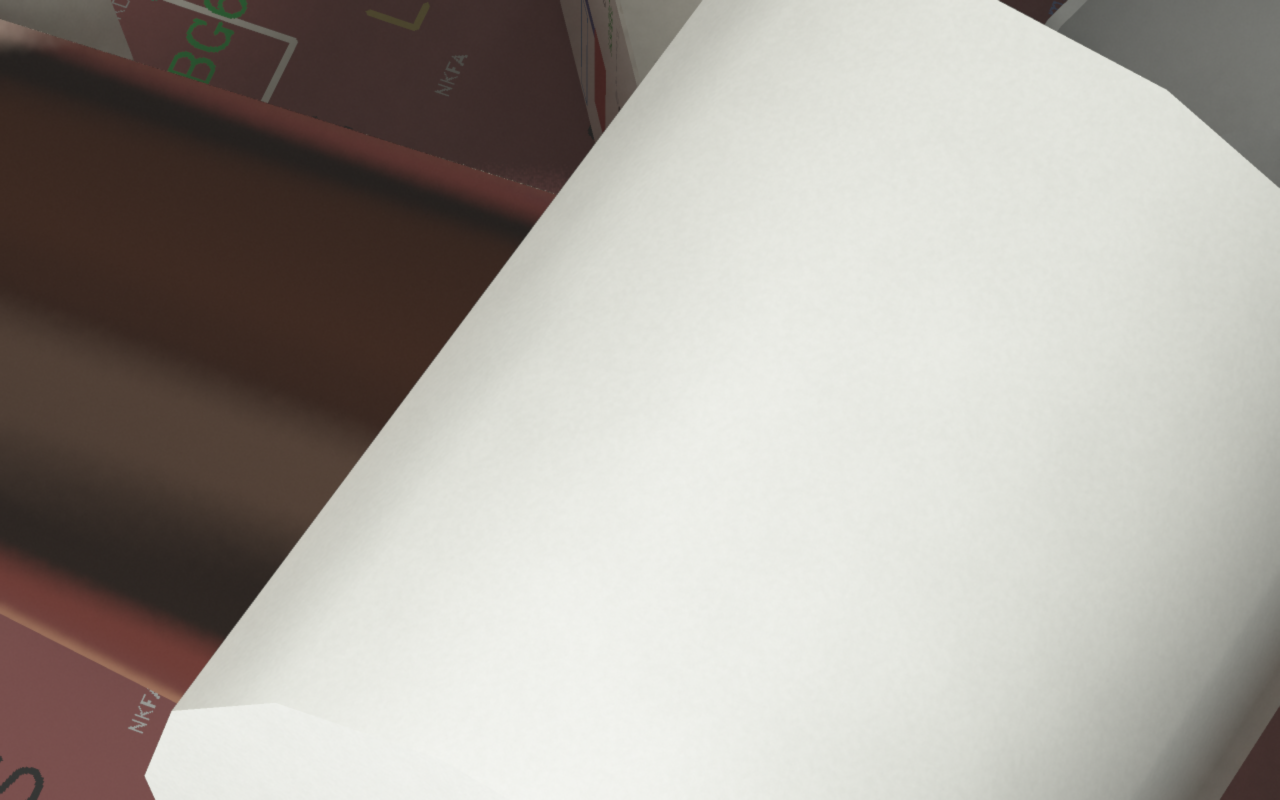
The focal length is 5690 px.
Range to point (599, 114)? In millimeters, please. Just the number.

1166

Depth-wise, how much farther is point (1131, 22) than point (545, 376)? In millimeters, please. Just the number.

562

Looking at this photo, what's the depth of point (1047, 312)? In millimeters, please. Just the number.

603

